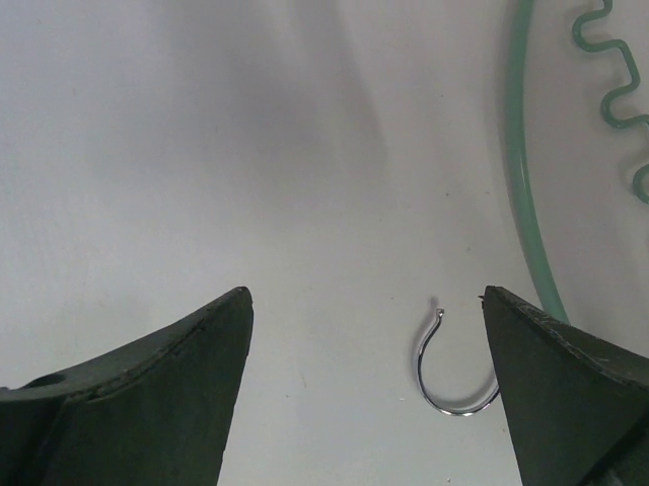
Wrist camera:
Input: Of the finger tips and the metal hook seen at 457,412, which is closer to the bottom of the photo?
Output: the metal hook seen at 457,412
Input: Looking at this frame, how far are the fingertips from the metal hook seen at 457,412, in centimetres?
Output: 10.6
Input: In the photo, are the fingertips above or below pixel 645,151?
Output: below
